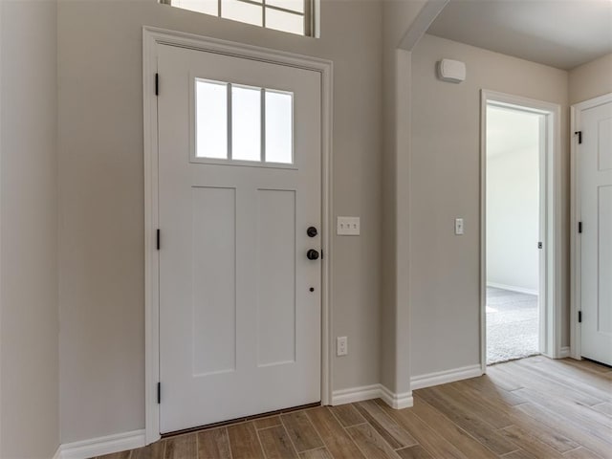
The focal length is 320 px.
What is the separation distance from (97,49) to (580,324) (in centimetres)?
392

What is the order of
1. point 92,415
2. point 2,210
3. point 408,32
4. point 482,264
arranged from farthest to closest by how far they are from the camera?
1. point 482,264
2. point 408,32
3. point 92,415
4. point 2,210

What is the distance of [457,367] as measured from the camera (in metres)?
2.34

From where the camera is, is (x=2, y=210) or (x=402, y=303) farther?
(x=402, y=303)

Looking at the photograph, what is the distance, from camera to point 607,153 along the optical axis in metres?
2.52

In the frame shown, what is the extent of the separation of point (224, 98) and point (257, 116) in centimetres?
20

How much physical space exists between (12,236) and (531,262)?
6.43 metres

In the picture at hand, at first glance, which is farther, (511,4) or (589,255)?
(589,255)

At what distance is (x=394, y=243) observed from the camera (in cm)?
196

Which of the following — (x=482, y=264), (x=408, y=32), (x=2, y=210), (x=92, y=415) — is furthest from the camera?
(x=482, y=264)

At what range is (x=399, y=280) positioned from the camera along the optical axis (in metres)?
1.95

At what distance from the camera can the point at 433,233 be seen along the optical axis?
2.27 metres

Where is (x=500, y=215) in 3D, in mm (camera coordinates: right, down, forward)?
(3655, -260, 5965)

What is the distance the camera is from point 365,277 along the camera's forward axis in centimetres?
205

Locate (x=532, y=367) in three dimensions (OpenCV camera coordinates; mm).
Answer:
(1808, 1105, 2539)

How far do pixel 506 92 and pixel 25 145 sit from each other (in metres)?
3.04

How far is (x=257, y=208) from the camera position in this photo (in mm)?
1820

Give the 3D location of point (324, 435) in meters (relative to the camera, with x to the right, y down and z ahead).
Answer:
(0.10, 1.09, 1.68)

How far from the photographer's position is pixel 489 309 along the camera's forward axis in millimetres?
4281

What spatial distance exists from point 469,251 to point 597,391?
1.21m

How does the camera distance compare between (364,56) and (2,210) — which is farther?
(364,56)

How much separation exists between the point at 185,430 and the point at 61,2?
219cm

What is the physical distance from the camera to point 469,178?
2.37m
